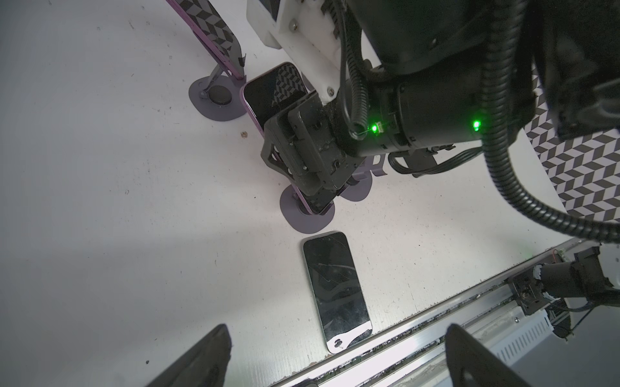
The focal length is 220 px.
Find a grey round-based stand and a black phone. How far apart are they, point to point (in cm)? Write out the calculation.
Grey round-based stand: at (308, 223), depth ≈ 33.4 cm
Black phone: at (339, 297), depth ≈ 31.0 cm
Gap across the image ≈ 10.6 cm
Depth gap = 33.4 − 31.0 = 2.4 cm
Distance = √(gap across the image² + depth gap²) = √(10.6² + 2.4²) = 10.9 cm
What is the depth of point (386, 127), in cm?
13.3
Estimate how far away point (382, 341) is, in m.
0.315
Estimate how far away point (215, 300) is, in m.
0.266
